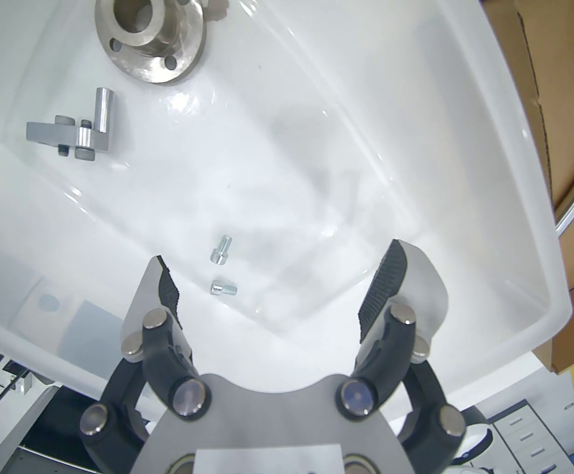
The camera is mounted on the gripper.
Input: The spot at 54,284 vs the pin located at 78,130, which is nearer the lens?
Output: The pin located at 78,130
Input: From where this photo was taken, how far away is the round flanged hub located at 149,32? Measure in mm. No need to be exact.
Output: Roughly 96 mm
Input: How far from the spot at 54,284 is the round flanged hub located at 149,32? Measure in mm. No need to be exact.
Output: Roughly 211 mm
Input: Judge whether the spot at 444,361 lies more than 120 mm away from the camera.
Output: Yes
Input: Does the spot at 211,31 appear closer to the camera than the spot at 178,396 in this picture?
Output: No
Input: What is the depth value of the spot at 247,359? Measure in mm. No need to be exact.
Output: Roughly 248 mm
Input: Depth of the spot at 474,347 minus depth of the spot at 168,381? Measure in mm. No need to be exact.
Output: Roughly 211 mm
